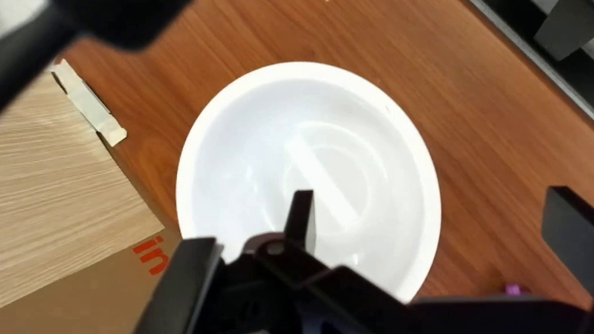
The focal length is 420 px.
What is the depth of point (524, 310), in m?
0.092
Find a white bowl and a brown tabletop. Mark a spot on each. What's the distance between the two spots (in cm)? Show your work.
White bowl: pixel (317, 167), depth ~ 37.9 cm
Brown tabletop: pixel (478, 103), depth ~ 33.9 cm
Gap across the image ~ 14.3 cm
Depth gap = 37.9 - 33.9 = 4.0 cm
Total distance = sqrt(gap across the image**2 + depth gap**2) = sqrt(14.3**2 + 4.0**2) = 14.8 cm
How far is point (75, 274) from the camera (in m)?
0.357
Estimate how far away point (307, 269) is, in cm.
10.3
